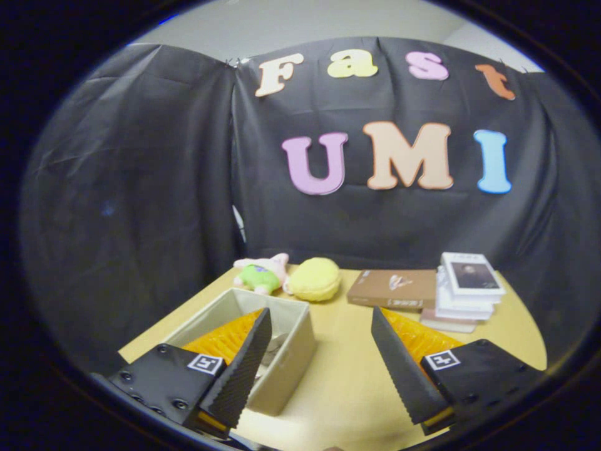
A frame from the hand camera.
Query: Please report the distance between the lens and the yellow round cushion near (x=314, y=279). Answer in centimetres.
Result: 57 centimetres from the camera.
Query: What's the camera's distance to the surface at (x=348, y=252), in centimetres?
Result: That's 93 centimetres.
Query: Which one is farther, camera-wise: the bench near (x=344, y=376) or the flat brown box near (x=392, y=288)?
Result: The more distant is the flat brown box.
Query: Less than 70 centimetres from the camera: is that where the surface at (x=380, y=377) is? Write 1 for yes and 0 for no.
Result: 1
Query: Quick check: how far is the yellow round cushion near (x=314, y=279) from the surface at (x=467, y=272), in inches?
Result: Best guess: 19 inches.
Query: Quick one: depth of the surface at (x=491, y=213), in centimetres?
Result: Around 57 centimetres.
